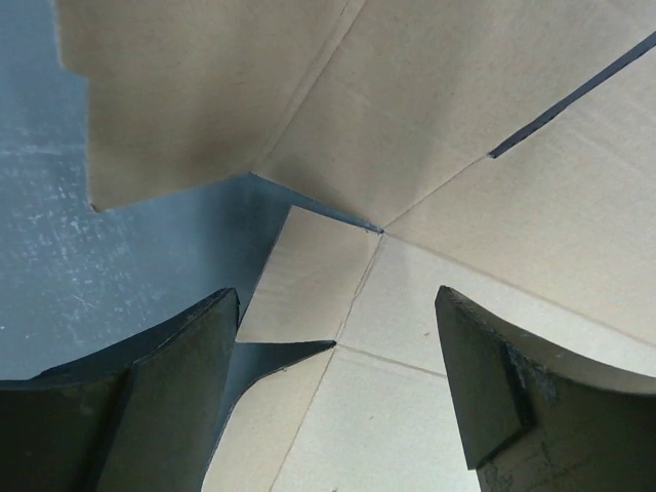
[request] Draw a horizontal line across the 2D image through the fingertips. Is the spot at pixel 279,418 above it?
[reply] Nope.
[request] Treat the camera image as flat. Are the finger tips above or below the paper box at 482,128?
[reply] Below.
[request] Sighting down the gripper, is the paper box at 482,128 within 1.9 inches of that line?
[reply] Nope.
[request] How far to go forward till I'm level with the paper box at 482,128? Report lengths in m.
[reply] 0.070 meters.
